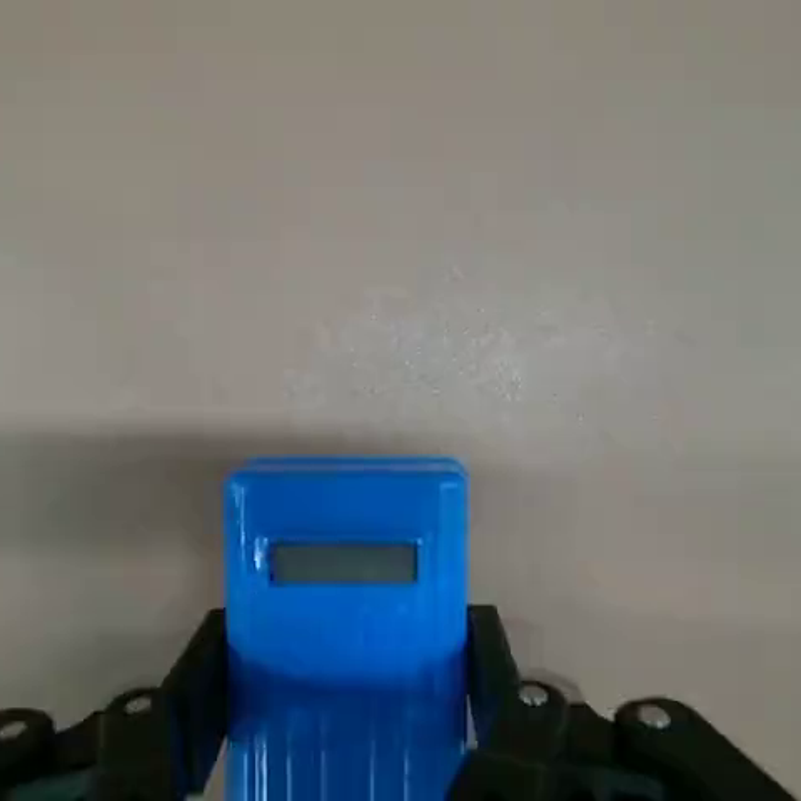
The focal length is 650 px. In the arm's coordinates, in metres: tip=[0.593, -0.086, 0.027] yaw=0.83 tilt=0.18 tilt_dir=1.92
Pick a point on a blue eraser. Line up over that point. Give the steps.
Blue eraser: pixel (347, 586)
Where the gripper would land: (357, 629)
Error right in the image ≈ -0.003 m
Error up in the image ≈ 0.016 m
Image right, in the arm's axes = (cos(yaw), sin(yaw)) = (cos(0.83), sin(0.83)) = (0.675, 0.738)
Image up, in the arm's axes = (-sin(yaw), cos(yaw)) = (-0.738, 0.675)
Move = error right × image right + error up × image up = -0.003 × (0.675, 0.738) + 0.016 × (-0.738, 0.675) = (-0.014, 0.009) m
Target = tip + move = (0.593, -0.086) + (-0.014, 0.009) = (0.579, -0.077) m
Distance to move = √((-0.014)² + 0.009²) = 0.017 m
Lined up to begin with (within 0.02 m)? 0.017 < 0.02, so yes
